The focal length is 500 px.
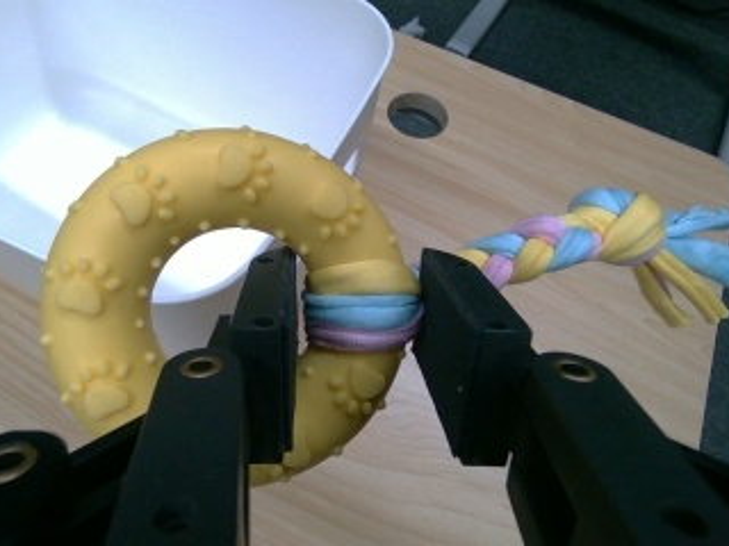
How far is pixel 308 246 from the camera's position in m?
0.095

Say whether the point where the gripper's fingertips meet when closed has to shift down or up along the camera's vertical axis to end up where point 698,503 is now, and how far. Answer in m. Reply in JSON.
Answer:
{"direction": "down", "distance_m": 0.017}

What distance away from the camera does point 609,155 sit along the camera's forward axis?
415mm

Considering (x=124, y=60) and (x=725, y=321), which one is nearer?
(x=124, y=60)

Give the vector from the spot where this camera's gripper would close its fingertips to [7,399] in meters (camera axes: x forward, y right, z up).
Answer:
(0.153, -0.203, -0.067)

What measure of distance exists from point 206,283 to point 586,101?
1.377 metres

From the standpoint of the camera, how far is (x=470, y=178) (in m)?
0.384

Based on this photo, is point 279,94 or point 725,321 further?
point 725,321

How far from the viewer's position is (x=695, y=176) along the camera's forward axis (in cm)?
41.9

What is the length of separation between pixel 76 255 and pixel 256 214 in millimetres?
32

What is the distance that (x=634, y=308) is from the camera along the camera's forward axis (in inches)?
13.90

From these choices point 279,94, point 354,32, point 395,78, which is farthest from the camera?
point 395,78

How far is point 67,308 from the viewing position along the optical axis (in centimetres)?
8.1

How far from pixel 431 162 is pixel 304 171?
308 millimetres

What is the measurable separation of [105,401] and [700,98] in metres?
1.768

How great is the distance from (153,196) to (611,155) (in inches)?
16.24

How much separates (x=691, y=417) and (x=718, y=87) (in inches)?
60.82

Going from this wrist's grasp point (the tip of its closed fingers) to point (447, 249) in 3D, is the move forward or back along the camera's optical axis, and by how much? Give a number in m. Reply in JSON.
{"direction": "forward", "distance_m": 0.240}

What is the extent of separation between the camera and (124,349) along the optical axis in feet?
0.277

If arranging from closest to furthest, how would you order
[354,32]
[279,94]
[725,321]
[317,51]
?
[354,32] < [317,51] < [279,94] < [725,321]

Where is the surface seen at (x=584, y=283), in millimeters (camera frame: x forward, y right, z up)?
(356, 150, -7)

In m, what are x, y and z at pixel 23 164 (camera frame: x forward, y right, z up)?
(0.329, -0.242, 0.077)

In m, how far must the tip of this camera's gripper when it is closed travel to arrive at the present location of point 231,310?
0.078

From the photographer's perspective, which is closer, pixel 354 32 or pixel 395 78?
pixel 354 32

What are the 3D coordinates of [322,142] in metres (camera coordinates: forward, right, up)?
(0.321, -0.028, 0.085)

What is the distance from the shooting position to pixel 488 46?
144.7 centimetres

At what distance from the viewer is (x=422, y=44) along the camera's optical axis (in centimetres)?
44.5
